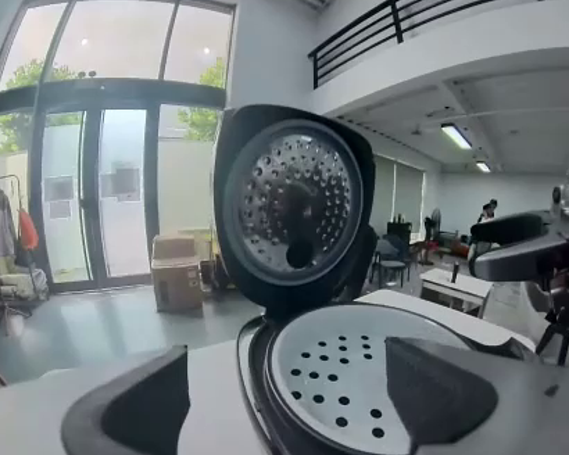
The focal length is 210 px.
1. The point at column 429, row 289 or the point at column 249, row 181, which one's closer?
The point at column 249, row 181.
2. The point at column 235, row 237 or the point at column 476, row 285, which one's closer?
The point at column 235, row 237.
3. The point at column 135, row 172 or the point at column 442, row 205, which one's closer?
The point at column 135, row 172.
